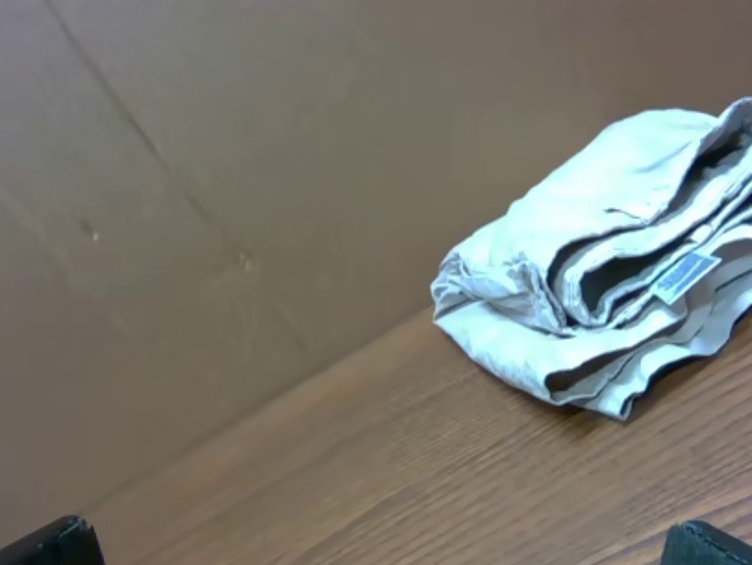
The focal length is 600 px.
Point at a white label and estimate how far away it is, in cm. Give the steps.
Location: (695, 265)
Edge pixels: (657, 297), (707, 255)
Apparent size = √((707 − 657)² + (297 − 255)²) = 65 px
True size ≈ 3.7 cm
Depth = focal length × true size ÷ apparent size = 600 × 3.7 ÷ 65 = 34.2 cm
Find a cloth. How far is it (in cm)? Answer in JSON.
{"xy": [580, 293], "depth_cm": 37.1}
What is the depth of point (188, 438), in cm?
68.5
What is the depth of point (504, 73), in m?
0.56
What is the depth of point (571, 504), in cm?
32.4
